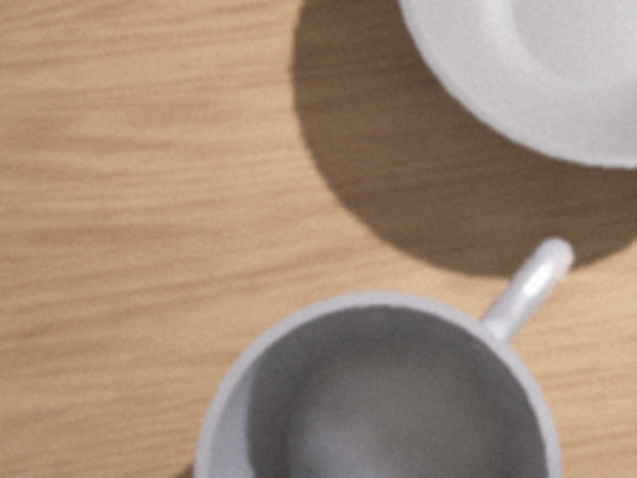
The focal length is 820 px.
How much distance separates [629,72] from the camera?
11.36 inches

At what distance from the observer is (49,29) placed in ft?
1.069

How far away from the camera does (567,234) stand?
11.21 inches

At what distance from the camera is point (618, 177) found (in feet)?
0.939

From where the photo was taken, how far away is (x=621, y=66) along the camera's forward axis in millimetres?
289

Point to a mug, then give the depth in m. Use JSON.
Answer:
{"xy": [393, 462], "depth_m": 0.274}

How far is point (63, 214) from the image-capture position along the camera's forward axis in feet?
1.022

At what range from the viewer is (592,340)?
27.7cm
